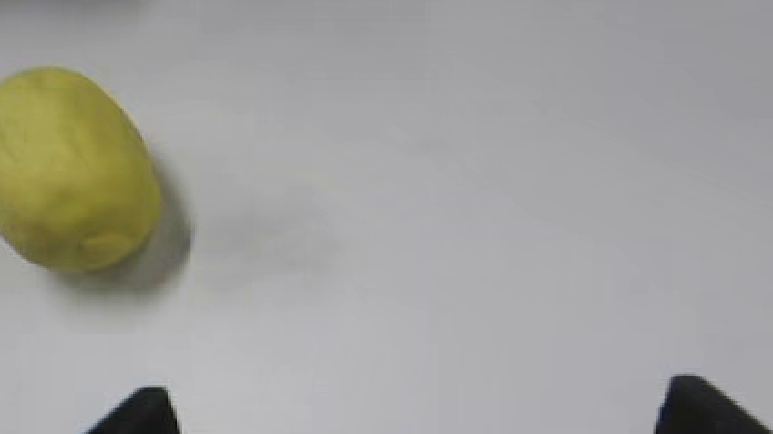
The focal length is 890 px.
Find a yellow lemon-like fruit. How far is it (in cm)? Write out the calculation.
Location: (66, 168)
Edge pixels: (10, 75), (114, 268)
Span in pixels = sqrt((114 - 10)^2 + (268 - 75)^2) = 219 px
Real span ≈ 8.0 cm
Distance = focal length * real span / span in pixels = 890 * 8.0 / 219 = 32.5 cm
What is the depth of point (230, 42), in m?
0.407
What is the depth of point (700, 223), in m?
0.365
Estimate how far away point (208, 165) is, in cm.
38.1
